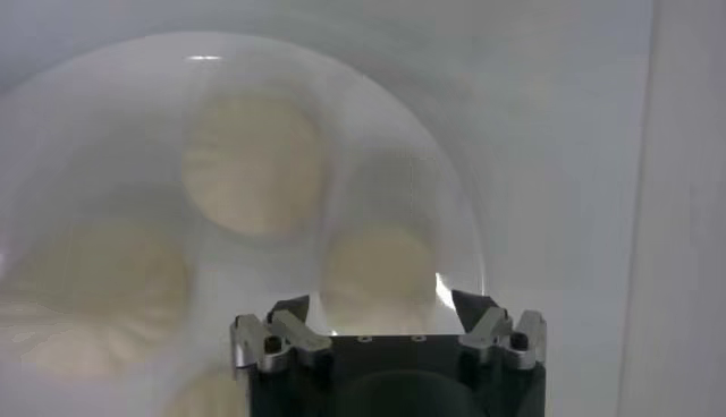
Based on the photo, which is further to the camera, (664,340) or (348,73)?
(664,340)

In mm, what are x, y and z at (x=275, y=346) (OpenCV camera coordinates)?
(-37, 53, 150)

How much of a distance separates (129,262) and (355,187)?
14.0 cm

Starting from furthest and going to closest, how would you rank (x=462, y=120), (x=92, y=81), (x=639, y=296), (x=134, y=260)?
(x=639, y=296) → (x=462, y=120) → (x=134, y=260) → (x=92, y=81)

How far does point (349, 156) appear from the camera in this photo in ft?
0.81

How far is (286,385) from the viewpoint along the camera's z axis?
5.35 inches

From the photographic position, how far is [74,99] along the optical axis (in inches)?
7.45

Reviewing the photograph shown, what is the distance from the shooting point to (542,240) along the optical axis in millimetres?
317

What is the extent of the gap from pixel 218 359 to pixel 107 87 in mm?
165

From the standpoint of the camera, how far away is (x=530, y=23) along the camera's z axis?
304 millimetres

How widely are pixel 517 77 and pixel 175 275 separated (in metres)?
0.29

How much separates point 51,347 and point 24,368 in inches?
0.58

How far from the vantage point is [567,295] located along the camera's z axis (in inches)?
12.98

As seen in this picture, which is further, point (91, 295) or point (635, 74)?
point (635, 74)

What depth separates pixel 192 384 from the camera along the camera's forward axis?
22.4 centimetres

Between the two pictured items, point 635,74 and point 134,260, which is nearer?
point 134,260

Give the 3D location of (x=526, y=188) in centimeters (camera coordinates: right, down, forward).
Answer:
(13.1, -2.0, 30.9)

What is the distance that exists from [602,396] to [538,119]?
265 mm

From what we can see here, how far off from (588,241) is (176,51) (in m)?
0.35

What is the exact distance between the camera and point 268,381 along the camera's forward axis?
0.453ft

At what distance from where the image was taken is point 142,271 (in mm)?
213

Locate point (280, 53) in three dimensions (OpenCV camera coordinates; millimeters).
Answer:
(-50, -93, 218)

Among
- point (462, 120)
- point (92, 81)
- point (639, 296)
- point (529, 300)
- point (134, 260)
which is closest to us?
point (92, 81)
